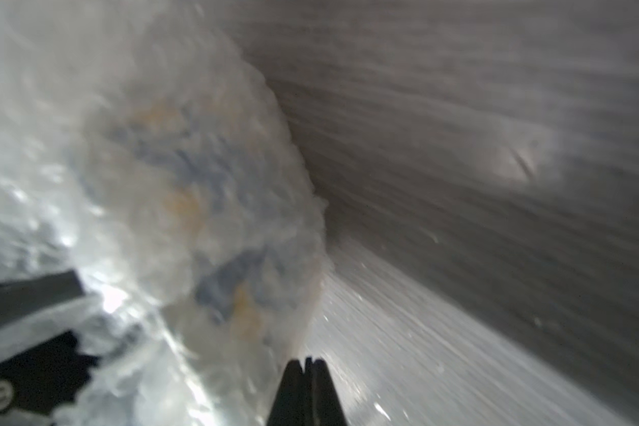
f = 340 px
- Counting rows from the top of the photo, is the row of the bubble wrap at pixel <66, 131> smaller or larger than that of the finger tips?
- The row number is smaller for the bubble wrap at pixel <66, 131>.
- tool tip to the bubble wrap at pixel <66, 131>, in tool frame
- 41 mm left, 69 mm up and 10 mm back in the gripper frame.
